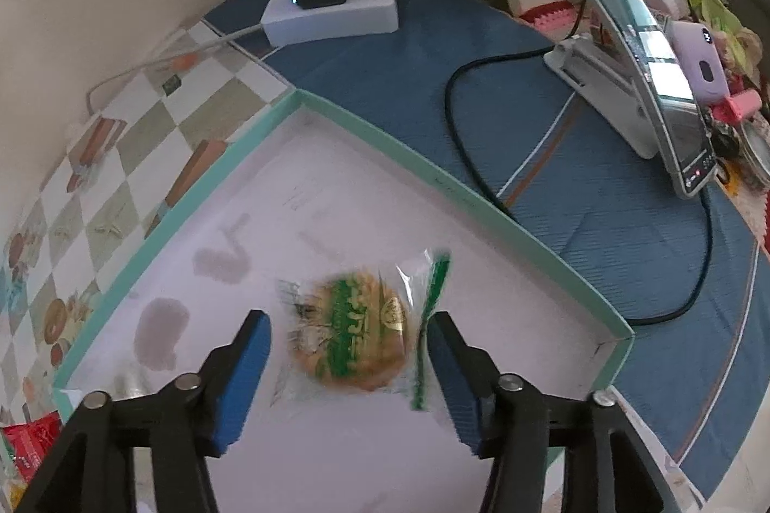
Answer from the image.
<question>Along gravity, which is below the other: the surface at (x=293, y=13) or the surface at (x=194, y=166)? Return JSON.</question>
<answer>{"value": "surface at (x=194, y=166)"}</answer>
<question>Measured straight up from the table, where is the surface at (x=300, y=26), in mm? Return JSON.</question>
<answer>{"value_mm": 15}</answer>
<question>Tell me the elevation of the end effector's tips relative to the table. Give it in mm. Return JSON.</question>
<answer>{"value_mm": 41}</answer>
